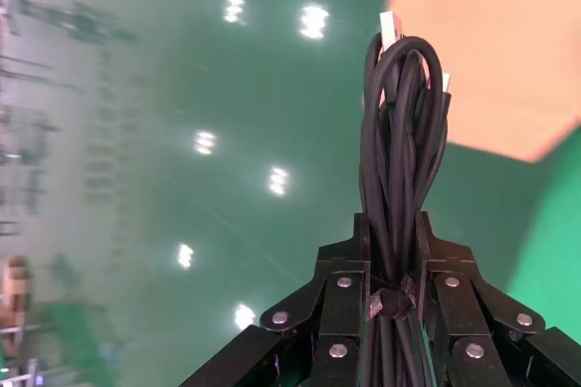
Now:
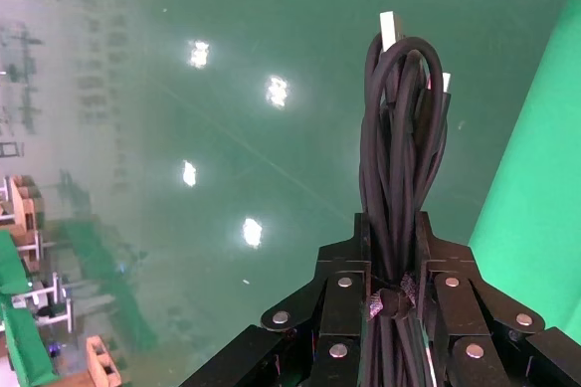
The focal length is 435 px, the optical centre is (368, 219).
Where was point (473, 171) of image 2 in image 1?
hidden
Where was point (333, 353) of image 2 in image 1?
on the gripper
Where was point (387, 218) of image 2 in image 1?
on the gripper
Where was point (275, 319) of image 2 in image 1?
on the gripper
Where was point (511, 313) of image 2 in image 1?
on the gripper
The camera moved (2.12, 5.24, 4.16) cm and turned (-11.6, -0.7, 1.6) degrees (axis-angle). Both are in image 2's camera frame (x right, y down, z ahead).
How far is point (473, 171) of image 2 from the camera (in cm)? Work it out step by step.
In image 1: hidden, so can't triangulate
Estimated depth ≈ 42.7 cm
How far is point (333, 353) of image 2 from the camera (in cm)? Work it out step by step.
In image 1: it moves with the camera, so can't triangulate
Estimated depth ≈ 9.2 cm
